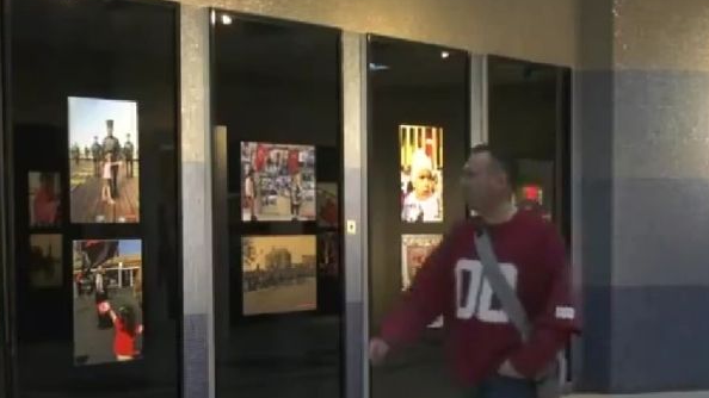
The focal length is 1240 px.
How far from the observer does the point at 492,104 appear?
10432 mm

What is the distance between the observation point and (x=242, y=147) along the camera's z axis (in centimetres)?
819

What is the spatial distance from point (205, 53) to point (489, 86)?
3.20 meters

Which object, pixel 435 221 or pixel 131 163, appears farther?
pixel 435 221

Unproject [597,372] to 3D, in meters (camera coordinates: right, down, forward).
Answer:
(2.25, 1.61, 11.40)

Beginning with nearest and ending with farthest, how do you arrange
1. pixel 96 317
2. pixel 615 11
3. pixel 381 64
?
pixel 96 317 < pixel 381 64 < pixel 615 11

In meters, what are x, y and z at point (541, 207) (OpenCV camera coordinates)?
(1.64, 0.08, 10.90)

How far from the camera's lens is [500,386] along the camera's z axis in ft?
15.0

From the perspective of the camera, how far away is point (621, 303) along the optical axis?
37.0ft

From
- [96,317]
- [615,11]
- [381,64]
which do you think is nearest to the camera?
[96,317]

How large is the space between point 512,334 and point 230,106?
4.00 metres

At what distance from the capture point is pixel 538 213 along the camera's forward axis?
15.6 ft

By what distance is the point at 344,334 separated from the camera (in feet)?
29.3

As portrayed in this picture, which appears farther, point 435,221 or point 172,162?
point 435,221

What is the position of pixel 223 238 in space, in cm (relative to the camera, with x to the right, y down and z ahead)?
(-85, 26, 804)

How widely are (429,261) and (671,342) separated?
7.17m

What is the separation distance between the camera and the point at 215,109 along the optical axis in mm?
8013

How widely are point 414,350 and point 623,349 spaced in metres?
2.60

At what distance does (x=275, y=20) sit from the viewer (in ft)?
27.6

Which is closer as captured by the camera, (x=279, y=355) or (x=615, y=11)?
(x=279, y=355)

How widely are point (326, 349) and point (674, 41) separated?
4.83m

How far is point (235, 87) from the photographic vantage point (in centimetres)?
816

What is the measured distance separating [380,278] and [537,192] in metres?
2.35
